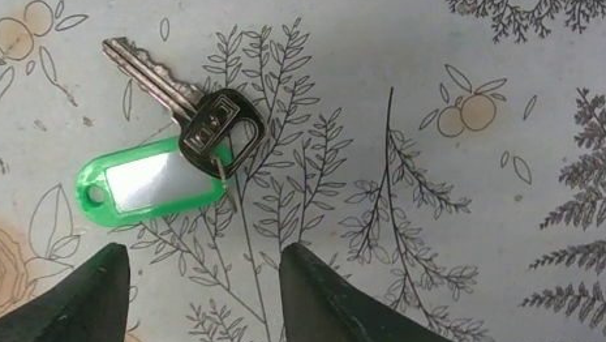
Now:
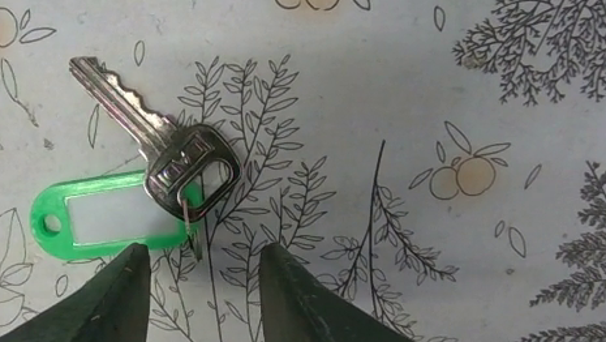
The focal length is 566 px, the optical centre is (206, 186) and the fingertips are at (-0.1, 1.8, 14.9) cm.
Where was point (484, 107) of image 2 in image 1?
[479, 48]
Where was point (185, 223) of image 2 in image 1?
[220, 180]
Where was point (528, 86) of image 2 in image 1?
[517, 25]
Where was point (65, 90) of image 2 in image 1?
[100, 70]
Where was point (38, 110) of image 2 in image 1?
[76, 90]
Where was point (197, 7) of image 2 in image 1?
out of view
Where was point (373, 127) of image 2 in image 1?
[381, 76]
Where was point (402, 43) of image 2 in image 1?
out of view
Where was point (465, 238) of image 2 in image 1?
[474, 170]
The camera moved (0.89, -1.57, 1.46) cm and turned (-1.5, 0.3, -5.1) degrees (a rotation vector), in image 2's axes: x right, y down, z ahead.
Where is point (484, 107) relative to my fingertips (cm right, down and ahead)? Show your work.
Same point in image 1: (479, 48)
Lens distortion: small
Without the rotation = (479, 48) rotated by (1.5, -0.3, 5.1) degrees = (489, 57)
Disparity in y = 57 - 107 = -50 px
Pixels from centre = 57 - 186 = -129 px
Depth = (focal length * move down - pixels from centre * move ahead) / disparity = (566 * (-1.57) - (-129) * 1.46) / (-50) = (-888.62 - (-188.34)) / (-50) = -700.28 / (-50) = 14.0 cm
Right of the camera = (x - centre x) * depth / focal length = (484 - 206) * 14.0 / 566 = 6.9 cm
Down from the camera = (y - centre y) * depth / focal length = (107 - 186) * 14.0 / 566 = -2.0 cm
Offset = (right, down, depth) - fingertips = (6.9, -2.0, 14.0) - (-0.1, 1.8, 14.9) = (7.0, -3.8, -0.9) cm
Would closing now pinch that exact spot? no
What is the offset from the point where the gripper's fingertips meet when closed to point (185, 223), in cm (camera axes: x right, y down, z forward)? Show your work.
Same point in image 1: (220, 180)
Lens distortion: small
Without the rotation = (220, 180) rotated by (1.5, -0.3, 5.1) degrees = (218, 166)
Disparity in y = 166 - 223 = -57 px
Pixels from centre = 166 - 186 = -20 px
Depth = (focal length * move down - pixels from centre * move ahead) / disparity = (566 * (-1.57) - (-20) * 1.46) / (-57) = (-888.62 - (-29.2)) / (-57) = -859.42 / (-57) = 15.1 cm
Right of the camera = (x - centre x) * depth / focal length = (185 - 206) * 15.1 / 566 = -0.6 cm
Down from the camera = (y - centre y) * depth / focal length = (223 - 186) * 15.1 / 566 = 1.0 cm
Offset = (right, down, depth) - fingertips = (-0.6, 1.0, 15.1) - (-0.1, 1.8, 14.9) = (-0.5, -0.8, 0.2) cm
Would closing now pinch that exact spot? maybe
